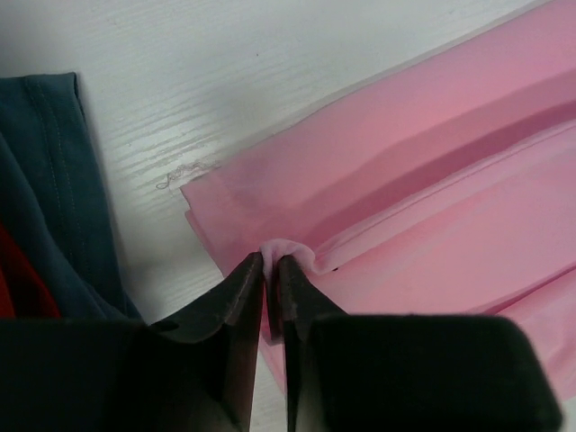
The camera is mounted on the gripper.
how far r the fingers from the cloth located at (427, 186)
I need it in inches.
4.1 in

